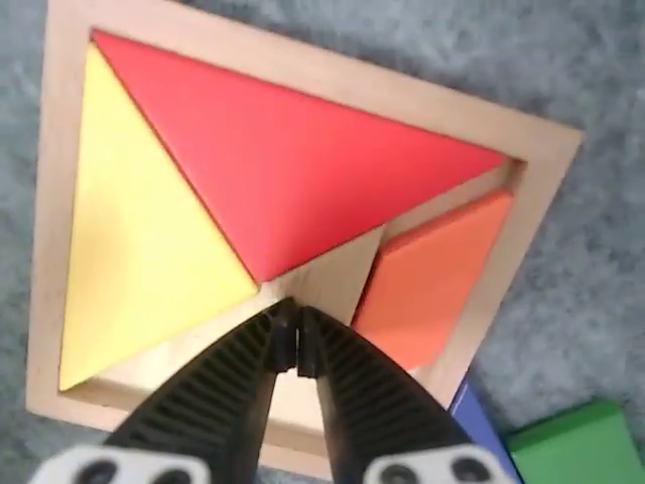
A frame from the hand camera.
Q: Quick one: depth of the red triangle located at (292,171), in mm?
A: The red triangle located at (292,171) sits about 109 millimetres away.
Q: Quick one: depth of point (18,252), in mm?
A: About 130 millimetres from the camera.
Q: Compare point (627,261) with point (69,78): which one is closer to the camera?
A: It looks like point (69,78) is nearer.
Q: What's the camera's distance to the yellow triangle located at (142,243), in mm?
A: Roughly 119 millimetres.
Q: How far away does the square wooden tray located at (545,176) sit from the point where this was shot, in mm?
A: About 108 millimetres from the camera.
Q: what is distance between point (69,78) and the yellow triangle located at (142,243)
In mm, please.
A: Straight line: 42 millimetres.
